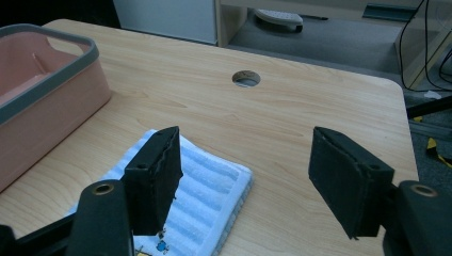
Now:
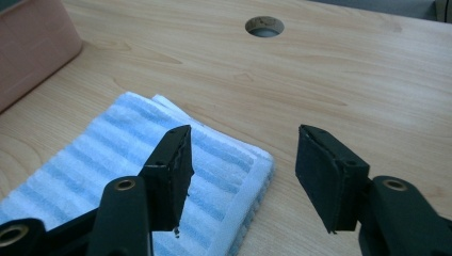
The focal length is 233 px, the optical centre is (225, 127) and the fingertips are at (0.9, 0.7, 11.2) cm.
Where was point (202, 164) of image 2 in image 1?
[204, 177]
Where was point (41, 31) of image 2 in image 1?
[88, 87]
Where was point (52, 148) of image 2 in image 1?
[98, 170]
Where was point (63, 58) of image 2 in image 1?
[99, 104]
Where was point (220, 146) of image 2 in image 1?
[217, 165]
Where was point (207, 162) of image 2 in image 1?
[208, 176]
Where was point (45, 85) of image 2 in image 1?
[86, 125]
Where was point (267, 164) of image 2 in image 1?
[248, 176]
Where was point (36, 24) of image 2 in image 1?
[86, 83]
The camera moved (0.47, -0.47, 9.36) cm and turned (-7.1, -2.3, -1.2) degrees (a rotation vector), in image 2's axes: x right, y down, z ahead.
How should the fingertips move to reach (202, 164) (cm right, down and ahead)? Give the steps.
In image 1: (204, 177)
Lens distortion: small
Corrected for the turn = (204, 177) rotated by (7.1, 2.3, 1.2) degrees = (213, 147)
Shift in y = 147 − 164 = -17 px
Pixels from centre = 147 − 127 = 20 px
Depth = (focal length × move down − pixels from centre × move ahead) ÷ shift = (233 × (-0.47) − 20 × 9.36) ÷ (-17) = (-109.51 − 187.2) ÷ (-17) = -296.71 ÷ (-17) = 17.5 cm
Right of the camera = (x − centre x) × depth ÷ focal length = (202 − 225) × 17.5 ÷ 233 = -1.7 cm
Down from the camera = (y − centre y) × depth ÷ focal length = (164 − 127) × 17.5 ÷ 233 = 2.8 cm
Offset = (right, down, depth) − fingertips = (-1.7, 2.8, 17.5) − (0.9, 0.7, 11.2) = (-2.6, 2.1, 6.3) cm
If I closed now, would that point be between the fingertips? no
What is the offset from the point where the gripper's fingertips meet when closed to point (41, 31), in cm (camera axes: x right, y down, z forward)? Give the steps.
In image 1: (88, 87)
Lens distortion: small
Corrected for the turn = (88, 87) rotated by (7.1, 2.3, 1.2) degrees = (98, 55)
Shift in x = 98 − 41 = 57 px
Pixels from centre = 98 − 225 = -127 px
Depth = (focal length × move right − pixels from centre × move ahead) ÷ shift = (233 × 0.47 − (-127) × 9.36) ÷ 57 = (109.51 − (-1188.72)) ÷ 57 = 1298.23 ÷ 57 = 22.8 cm
Right of the camera ≈ -18.3 cm
Down from the camera ≈ -9.5 cm
Offset = (right, down, depth) − fingertips = (-18.3, -9.5, 22.8) − (0.9, 0.7, 11.2) = (-19.2, -10.2, 11.6) cm
If I closed now, would that point be between the fingertips? no
